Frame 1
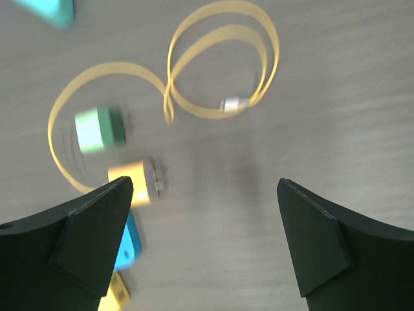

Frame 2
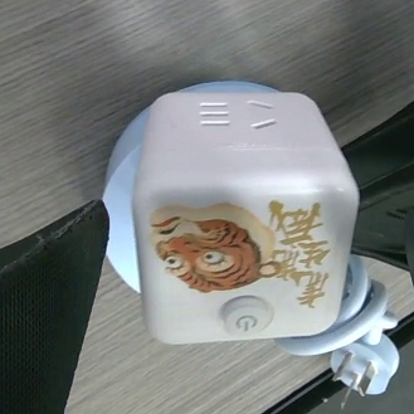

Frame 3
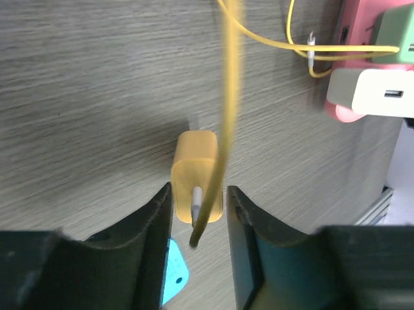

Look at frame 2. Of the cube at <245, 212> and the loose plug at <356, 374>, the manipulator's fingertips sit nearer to the cube.
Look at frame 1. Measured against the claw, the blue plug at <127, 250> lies left.
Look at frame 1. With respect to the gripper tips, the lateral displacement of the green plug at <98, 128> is 12.0 cm to the left.
